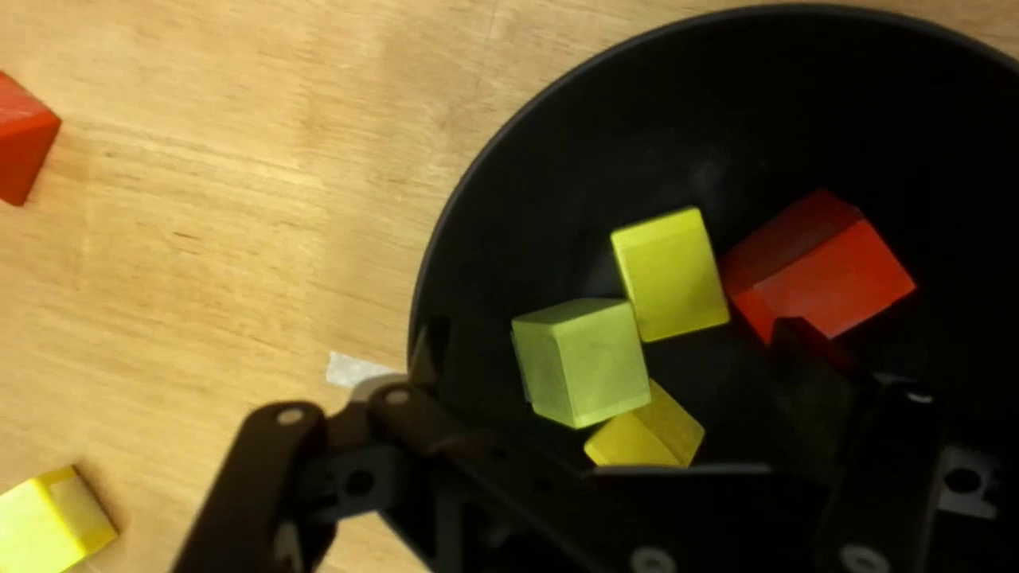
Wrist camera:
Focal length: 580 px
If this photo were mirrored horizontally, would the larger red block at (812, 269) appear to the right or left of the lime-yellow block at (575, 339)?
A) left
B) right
A)
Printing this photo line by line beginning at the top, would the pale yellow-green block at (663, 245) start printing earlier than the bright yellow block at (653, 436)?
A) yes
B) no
A)
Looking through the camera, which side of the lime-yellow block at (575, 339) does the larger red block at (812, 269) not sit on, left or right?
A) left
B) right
A)
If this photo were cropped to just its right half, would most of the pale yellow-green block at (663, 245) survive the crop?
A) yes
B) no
A)
